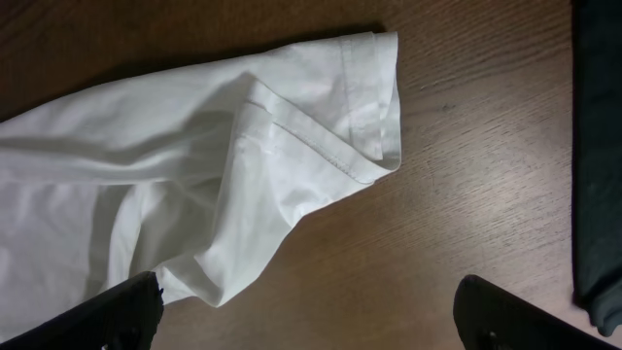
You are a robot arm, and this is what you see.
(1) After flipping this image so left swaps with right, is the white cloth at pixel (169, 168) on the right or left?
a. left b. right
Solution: b. right
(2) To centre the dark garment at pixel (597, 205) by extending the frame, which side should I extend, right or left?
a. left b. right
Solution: b. right
